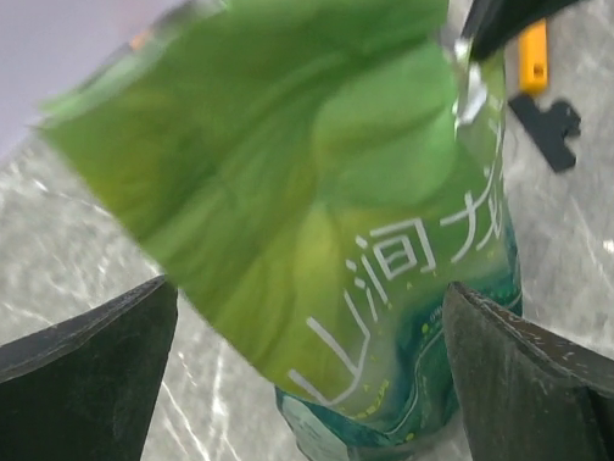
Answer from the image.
I'm trying to figure out if the point at <110, 417> or the point at <236, 392> is closer to the camera. Which?
Answer:
The point at <110, 417>.
Estimate how far the point at <236, 392> lies from the point at <130, 271> in the physical scene.
Answer:
6.8 inches.
Is the point at <63, 0> or the point at <445, 70> the nearer one?
Answer:
The point at <445, 70>.
Give me the depth of the point at <130, 271>.
Answer:
18.8 inches.
What distance separates the point at <166, 184> from the point at <65, 226>?
Answer:
18.6 inches.
What's the distance from my viewpoint to the point at <65, 226>?
Answer:
20.9 inches.
Where along the depth axis is the point at <166, 184>, counting from the camera?
Answer:
4.7 inches.
